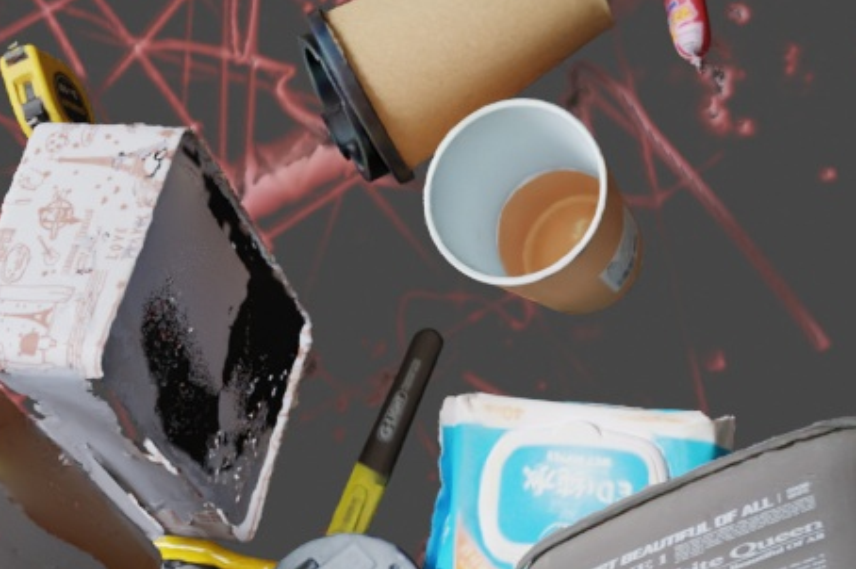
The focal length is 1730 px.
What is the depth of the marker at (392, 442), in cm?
84.0
